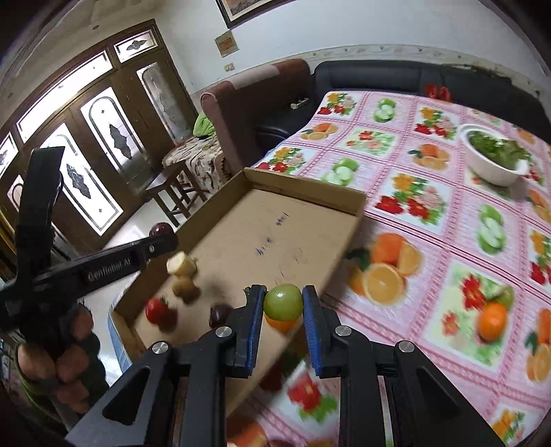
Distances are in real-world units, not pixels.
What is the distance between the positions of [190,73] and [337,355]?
3.50m

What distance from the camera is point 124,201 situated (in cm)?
234.9

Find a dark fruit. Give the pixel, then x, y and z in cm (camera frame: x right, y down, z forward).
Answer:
(219,315), at (-5.7, 7.3, 18.3)

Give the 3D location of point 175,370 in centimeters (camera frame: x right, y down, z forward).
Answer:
(-4.1, 5.1, 6.2)

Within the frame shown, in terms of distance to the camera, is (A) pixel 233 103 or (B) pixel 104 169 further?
(B) pixel 104 169

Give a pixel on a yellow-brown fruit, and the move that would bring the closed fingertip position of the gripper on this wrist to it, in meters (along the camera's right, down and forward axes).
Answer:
[184,286], offset (-0.112, 0.021, 0.091)

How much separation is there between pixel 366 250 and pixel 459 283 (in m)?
0.11

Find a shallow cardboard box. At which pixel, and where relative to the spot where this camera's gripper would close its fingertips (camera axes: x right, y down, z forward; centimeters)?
(303, 196), offset (3.0, -9.2, 16.1)

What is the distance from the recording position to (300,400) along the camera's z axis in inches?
5.48

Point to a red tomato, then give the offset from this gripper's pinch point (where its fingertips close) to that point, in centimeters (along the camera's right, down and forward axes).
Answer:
(155, 309), offset (-14.4, 4.7, 7.2)

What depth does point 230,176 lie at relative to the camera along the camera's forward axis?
157.0cm

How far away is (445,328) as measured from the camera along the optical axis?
0.14 meters

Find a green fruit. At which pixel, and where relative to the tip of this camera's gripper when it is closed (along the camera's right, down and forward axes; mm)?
(283, 302), offset (0, -2, -20)

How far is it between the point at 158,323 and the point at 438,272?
0.32m

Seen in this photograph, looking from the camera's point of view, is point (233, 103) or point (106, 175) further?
point (106, 175)

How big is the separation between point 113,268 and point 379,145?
1.371 feet

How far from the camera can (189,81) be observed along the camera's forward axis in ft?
7.61

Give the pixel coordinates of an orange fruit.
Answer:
(281, 325)

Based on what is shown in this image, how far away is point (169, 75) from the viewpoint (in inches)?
82.86

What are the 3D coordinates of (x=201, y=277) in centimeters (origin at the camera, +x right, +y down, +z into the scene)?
(-9.9, 5.2, 24.9)

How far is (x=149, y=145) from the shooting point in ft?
7.77

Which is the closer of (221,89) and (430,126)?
(430,126)

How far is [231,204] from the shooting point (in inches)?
12.93
